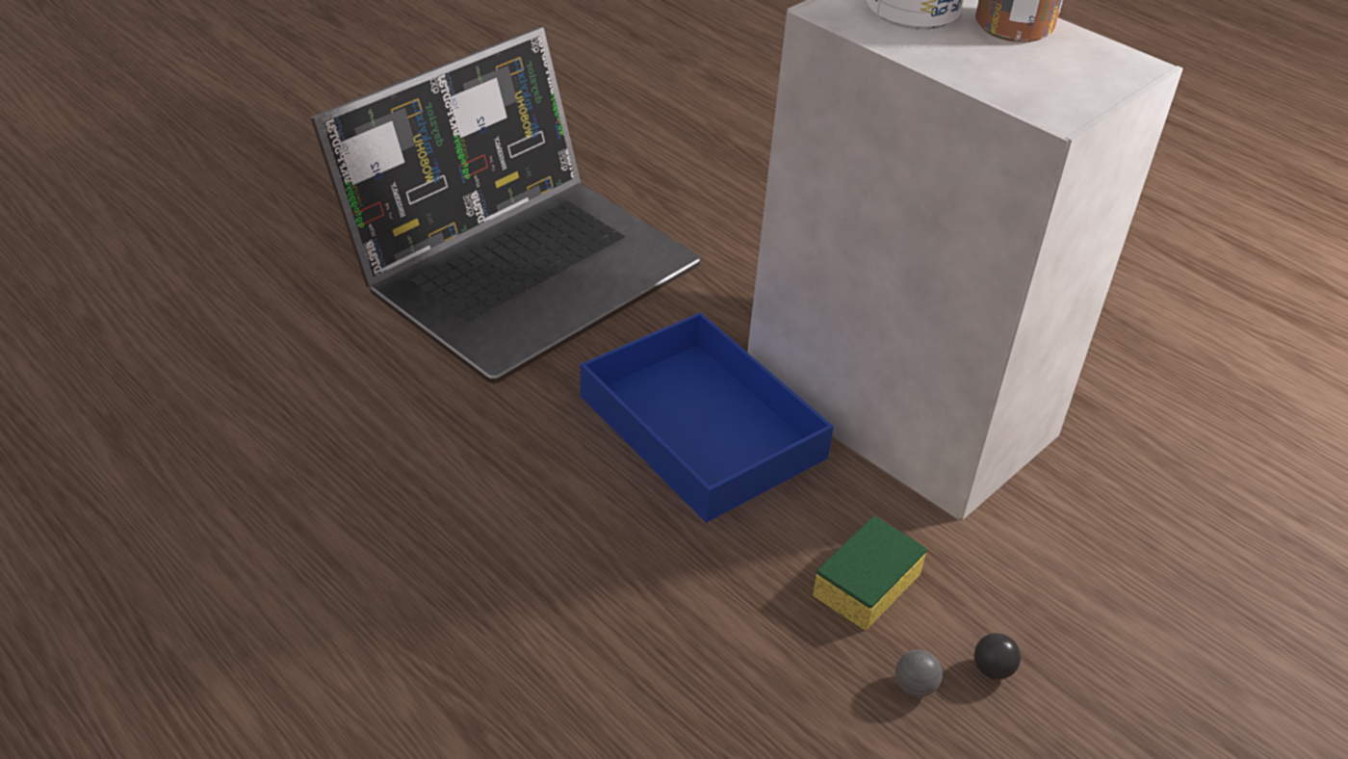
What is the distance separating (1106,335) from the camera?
1646 millimetres

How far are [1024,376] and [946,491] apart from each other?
0.157 m

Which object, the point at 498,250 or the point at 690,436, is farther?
the point at 498,250

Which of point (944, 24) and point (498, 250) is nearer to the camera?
point (944, 24)

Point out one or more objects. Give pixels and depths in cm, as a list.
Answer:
- sponge (868, 572): 128.4 cm

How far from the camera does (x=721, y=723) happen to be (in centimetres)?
119.3

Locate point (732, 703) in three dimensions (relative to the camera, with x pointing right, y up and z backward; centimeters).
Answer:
(5.3, -29.6, -120.9)

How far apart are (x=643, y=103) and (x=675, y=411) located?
2.273ft

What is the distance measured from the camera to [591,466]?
4.684 ft

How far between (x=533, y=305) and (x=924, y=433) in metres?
0.513

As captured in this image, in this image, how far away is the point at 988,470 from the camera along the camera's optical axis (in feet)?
4.517

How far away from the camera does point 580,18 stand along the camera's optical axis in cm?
221.5

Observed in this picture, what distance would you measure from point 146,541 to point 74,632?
118mm

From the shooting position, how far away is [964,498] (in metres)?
1.376

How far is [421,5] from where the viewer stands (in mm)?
2221

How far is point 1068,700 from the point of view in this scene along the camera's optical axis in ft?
4.039

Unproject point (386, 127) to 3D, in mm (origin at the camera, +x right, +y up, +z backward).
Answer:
(-346, 303, -1595)

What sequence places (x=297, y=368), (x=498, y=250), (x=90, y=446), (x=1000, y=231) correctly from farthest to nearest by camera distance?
(x=498, y=250)
(x=297, y=368)
(x=90, y=446)
(x=1000, y=231)
